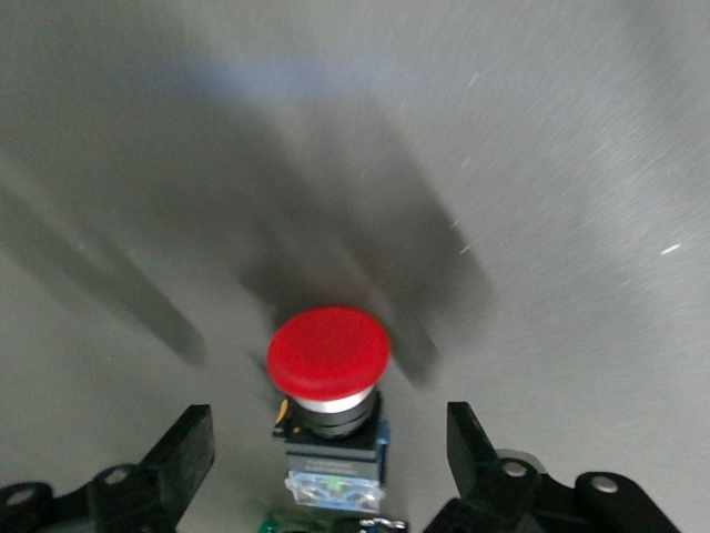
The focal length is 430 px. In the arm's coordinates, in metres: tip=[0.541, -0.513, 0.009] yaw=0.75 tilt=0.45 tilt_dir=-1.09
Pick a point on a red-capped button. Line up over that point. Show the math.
Red-capped button: pixel (330, 391)
Spot straight below the gripper: (331, 434)
Error right in the image ≈ 0.005 m
Error up in the image ≈ 0.045 m
Image right, in the arm's axes = (cos(yaw), sin(yaw)) = (cos(0.75), sin(0.75)) = (0.732, 0.682)
Image up, in the arm's axes = (-sin(yaw), cos(yaw)) = (-0.682, 0.732)
Move = error right * image right + error up * image up = 0.005 * (0.732, 0.682) + 0.045 * (-0.682, 0.732) = (-0.027, 0.036) m
Goal = tip + move = (0.541, -0.513) + (-0.027, 0.036) = (0.514, -0.477) m
Distance to move = sqrt((-0.027)^2 + 0.036^2) = 0.045 m
Lined up already (within 0.02 m)? 0.045 >= 0.02, so no
